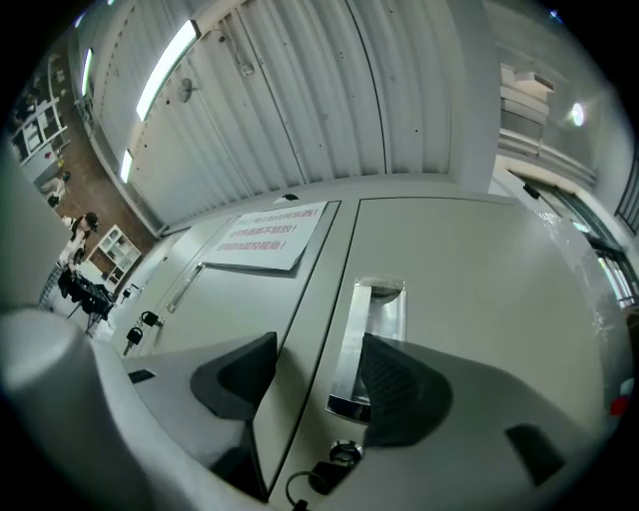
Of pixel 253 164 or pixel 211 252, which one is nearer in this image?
pixel 211 252

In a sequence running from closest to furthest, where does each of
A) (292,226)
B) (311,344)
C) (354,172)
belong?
(311,344)
(292,226)
(354,172)

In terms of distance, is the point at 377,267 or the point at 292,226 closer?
the point at 377,267

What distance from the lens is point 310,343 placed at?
0.11 m

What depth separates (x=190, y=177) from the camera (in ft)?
5.40

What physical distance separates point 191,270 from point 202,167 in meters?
2.13

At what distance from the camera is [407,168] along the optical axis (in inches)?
39.58

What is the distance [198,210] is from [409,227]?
3.10 m

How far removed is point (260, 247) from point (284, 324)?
13.0cm

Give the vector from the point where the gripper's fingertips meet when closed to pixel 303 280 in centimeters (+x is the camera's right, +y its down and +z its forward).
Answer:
(-0.9, -3.0, 4.8)

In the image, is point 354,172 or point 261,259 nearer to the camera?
point 261,259

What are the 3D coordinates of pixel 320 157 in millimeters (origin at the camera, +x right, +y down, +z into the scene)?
(19, -864, 1146)

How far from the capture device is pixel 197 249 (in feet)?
1.00

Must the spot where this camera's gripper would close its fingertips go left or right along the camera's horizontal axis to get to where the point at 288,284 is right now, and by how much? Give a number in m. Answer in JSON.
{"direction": "left", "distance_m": 0.026}

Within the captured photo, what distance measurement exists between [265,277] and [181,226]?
3.70m

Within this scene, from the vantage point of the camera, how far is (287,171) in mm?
1328

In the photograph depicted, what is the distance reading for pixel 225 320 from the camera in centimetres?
14.6

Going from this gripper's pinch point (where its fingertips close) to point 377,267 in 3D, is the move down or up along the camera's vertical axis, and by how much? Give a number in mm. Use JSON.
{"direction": "up", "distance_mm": 44}

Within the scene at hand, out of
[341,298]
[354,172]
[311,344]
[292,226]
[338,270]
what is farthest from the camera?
[354,172]

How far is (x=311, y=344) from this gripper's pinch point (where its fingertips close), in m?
0.01

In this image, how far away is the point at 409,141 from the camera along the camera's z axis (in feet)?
2.78

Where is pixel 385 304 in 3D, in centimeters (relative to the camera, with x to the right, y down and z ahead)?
(5.2, 3.6, 11.0)

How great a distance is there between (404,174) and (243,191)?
1.73 meters

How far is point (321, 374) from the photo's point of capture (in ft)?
0.30

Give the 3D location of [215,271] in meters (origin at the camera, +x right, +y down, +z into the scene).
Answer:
(-0.167, 0.021, 0.216)

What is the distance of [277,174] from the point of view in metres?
1.37

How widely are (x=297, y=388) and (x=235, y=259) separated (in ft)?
0.62
